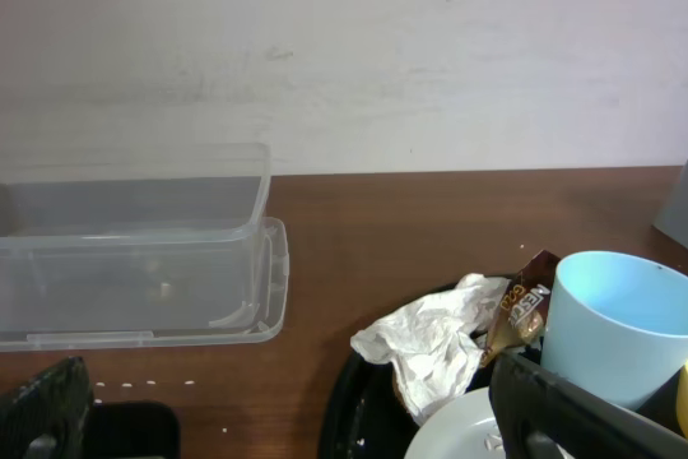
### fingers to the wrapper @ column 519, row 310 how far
0.257 metres

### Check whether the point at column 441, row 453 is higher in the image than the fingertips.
no

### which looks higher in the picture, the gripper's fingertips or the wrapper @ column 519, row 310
the wrapper @ column 519, row 310

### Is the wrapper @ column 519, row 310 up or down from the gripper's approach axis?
down

